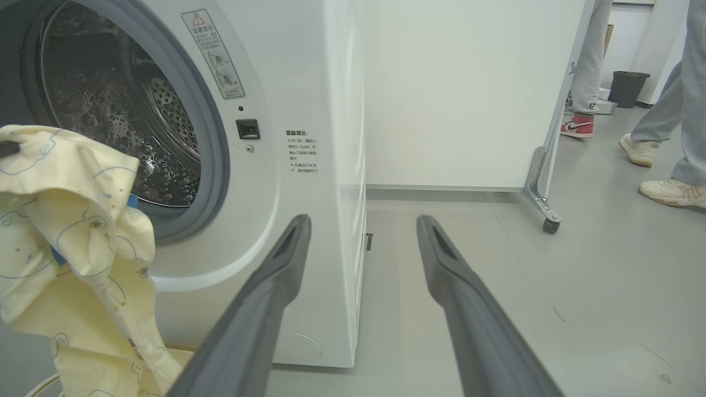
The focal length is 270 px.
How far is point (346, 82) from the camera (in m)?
0.336
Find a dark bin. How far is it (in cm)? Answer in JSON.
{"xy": [629, 89], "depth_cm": 215.5}
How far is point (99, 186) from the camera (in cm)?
25.6
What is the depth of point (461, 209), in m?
1.021
